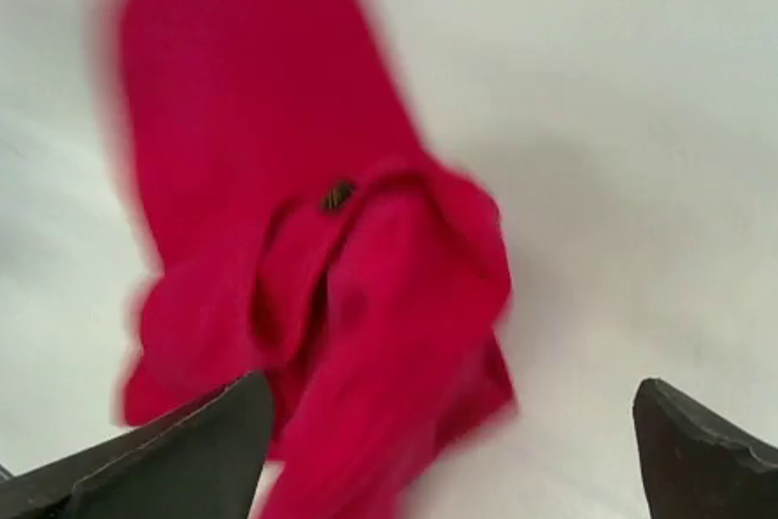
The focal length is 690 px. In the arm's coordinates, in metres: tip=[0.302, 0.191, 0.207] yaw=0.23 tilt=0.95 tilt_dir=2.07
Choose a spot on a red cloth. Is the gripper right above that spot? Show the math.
Red cloth: at (232, 104)
Where the gripper would land: (605, 359)
Gap right in the picture: about -0.218 m
Gap up in the picture: about 0.144 m
Picture right, in the arm's axes = (cos(yaw), sin(yaw)) = (cos(0.23), sin(0.23)) = (0.974, 0.228)
Picture up, in the arm's axes = (-sin(yaw), cos(yaw)) = (-0.228, 0.974)
Move = gap right * picture right + gap up * picture up = -0.218 * (0.974, 0.228) + 0.144 * (-0.228, 0.974) = (-0.245, 0.091) m
New position = tip + move = (0.302, 0.191) + (-0.245, 0.091) = (0.057, 0.282) m
Distance to move = sqrt((-0.245)^2 + 0.091^2) = 0.261 m
Lined up (within 0.02 m)? 0.261 >= 0.02, so no
